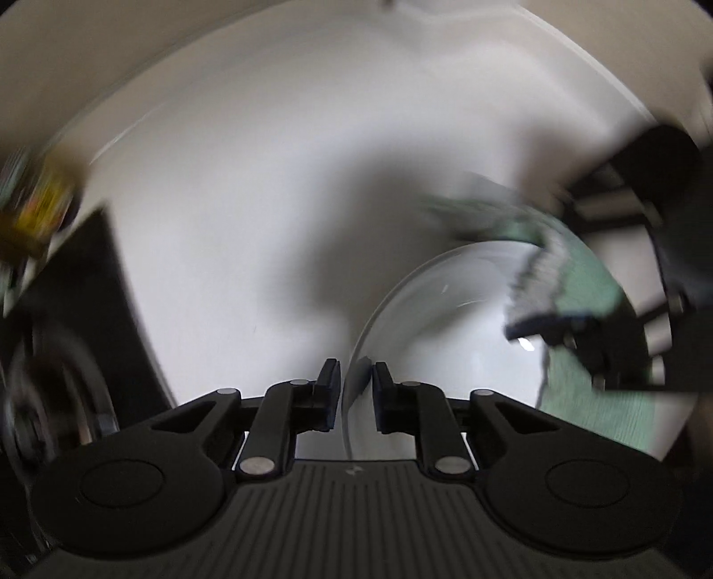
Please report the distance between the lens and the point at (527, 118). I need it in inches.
10.3 inches
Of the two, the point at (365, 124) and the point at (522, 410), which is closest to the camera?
The point at (522, 410)
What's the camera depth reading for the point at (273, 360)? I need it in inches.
8.5 inches
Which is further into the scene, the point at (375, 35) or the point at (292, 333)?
The point at (375, 35)
